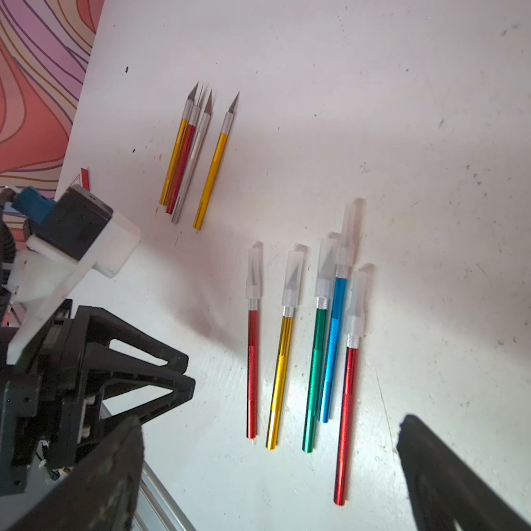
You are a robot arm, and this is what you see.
How far does the TCP still need to travel forward to reach the level of the translucent whitish plastic cap at column 347, row 249? -> 13.2 centimeters
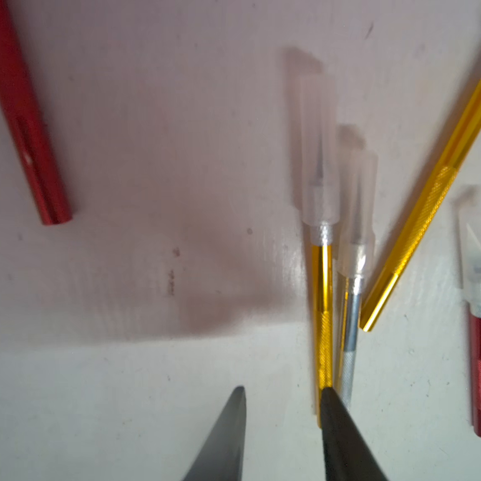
How far does the TCP still need to travel forward to reach the level of the translucent protective cap at column 319, row 120? -> 3.2 centimeters
